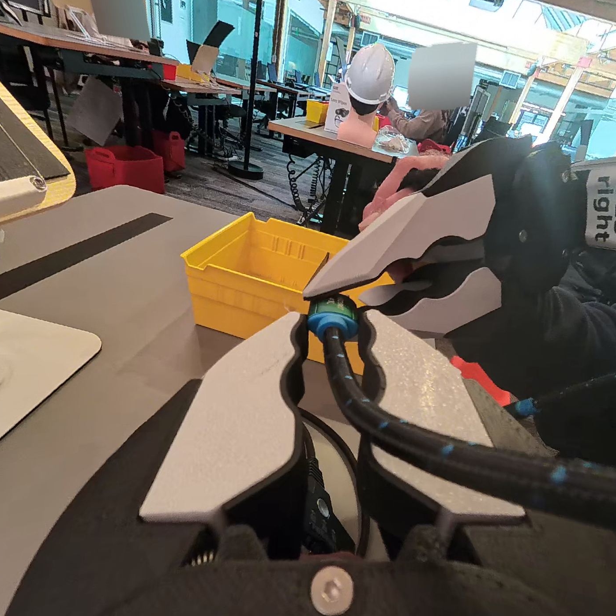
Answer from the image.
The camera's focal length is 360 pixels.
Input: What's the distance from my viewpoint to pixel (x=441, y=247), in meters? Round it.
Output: 0.18 meters.
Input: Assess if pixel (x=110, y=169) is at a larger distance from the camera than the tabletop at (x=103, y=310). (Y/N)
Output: Y.
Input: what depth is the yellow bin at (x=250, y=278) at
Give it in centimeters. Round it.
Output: 43 centimeters.
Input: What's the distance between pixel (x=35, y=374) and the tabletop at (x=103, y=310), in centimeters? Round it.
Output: 13 centimeters.
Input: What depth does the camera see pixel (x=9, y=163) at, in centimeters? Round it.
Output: 35 centimeters.
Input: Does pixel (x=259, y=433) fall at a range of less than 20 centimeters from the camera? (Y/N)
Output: Y.
